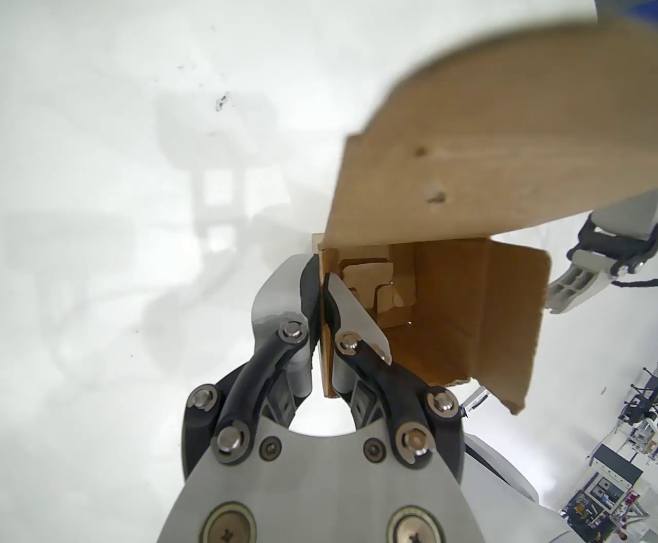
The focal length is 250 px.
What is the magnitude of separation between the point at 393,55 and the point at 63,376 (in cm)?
33.8

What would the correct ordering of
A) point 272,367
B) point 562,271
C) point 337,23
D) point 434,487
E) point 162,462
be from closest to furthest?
point 434,487 < point 272,367 < point 337,23 < point 162,462 < point 562,271

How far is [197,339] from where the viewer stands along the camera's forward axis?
0.630ft

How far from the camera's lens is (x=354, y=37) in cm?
16.2

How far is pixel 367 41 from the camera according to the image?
0.166 meters

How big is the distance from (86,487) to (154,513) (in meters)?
0.077

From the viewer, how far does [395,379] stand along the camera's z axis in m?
0.076

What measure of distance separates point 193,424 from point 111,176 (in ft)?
0.519

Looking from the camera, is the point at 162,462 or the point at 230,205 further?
the point at 162,462

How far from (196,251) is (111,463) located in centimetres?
20.7

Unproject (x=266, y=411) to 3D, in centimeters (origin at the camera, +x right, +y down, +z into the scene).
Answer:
(-1.5, 3.8, 7.0)

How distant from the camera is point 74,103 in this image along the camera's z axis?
124mm

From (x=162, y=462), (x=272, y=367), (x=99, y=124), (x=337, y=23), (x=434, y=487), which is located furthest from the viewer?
(x=162, y=462)

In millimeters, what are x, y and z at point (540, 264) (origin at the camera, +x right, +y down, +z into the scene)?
(107, -7, 115)

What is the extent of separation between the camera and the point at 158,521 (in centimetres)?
23.7

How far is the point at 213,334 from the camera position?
19.5 centimetres

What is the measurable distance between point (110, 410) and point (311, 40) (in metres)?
0.310

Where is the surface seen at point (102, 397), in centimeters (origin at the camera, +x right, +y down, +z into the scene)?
(-16.9, 9.3, 17.9)

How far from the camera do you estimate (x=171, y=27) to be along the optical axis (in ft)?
0.421

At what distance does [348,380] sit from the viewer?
0.082 meters

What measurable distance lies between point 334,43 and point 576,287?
0.231 metres

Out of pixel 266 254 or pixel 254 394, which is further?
pixel 266 254

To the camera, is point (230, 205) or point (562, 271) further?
point (562, 271)
